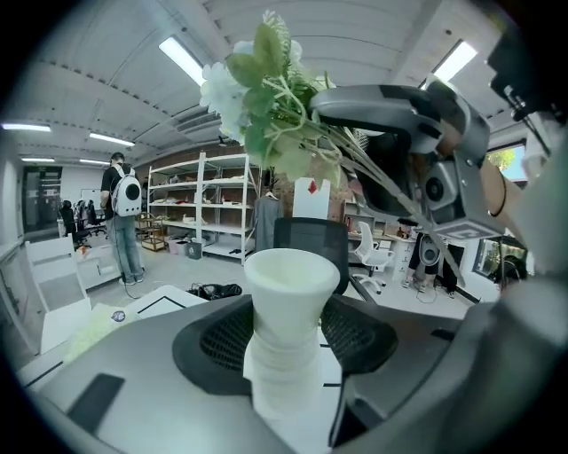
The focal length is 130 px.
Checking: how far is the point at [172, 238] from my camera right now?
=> Seen from the camera, the point at [172, 238] lies at a depth of 94.4 inches.
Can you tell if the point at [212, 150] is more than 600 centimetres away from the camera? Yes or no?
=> no
